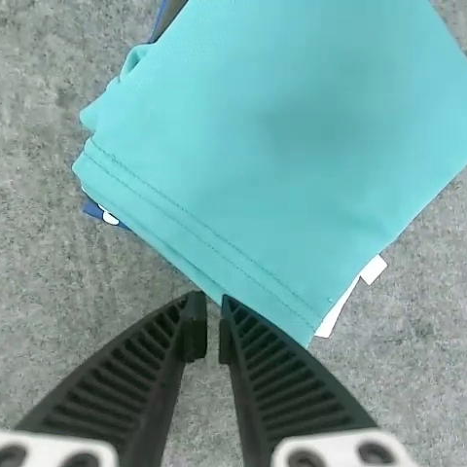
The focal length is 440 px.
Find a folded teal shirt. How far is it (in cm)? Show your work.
Location: (305, 137)
Edge pixels: (170, 24), (407, 225)
Size in pixels = sqrt((407 - 170)^2 + (225 - 24)^2) = 311 px
True size ≈ 14.1 cm
Distance = focal length * true size / size in pixels = 440 * 14.1 / 311 = 19.9 cm
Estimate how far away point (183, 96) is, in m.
0.194
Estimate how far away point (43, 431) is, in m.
0.078
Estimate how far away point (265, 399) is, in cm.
9.4
